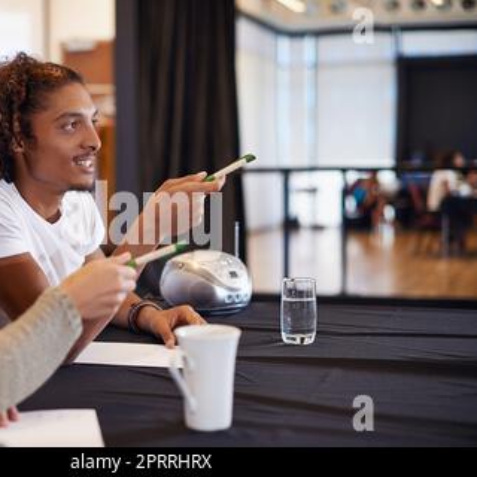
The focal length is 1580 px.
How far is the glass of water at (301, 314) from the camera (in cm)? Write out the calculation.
Edges: (298, 277), (298, 345)
Real size ≈ 10.3 cm
Size in pixels = 345 − 277 = 68 px
Distance from the camera = focal length × real size / size in pixels = 1580 × 10.3 / 68 = 239.3 cm
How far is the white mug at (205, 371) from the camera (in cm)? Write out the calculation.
Edges: (207, 324), (197, 431)
Real size ≈ 13.2 cm
Size in pixels = √((207 − 197)² + (431 − 324)²) = 107 px
Distance from the camera = focal length × real size / size in pixels = 1580 × 13.2 / 107 = 194.9 cm
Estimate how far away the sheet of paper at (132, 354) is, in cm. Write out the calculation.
Edges: (82, 352), (173, 357)
Real size ≈ 13.5 cm
Size in pixels = √((173 − 82)² + (357 − 352)²) = 91 px
Distance from the camera = focal length × real size / size in pixels = 1580 × 13.5 / 91 = 234.4 cm
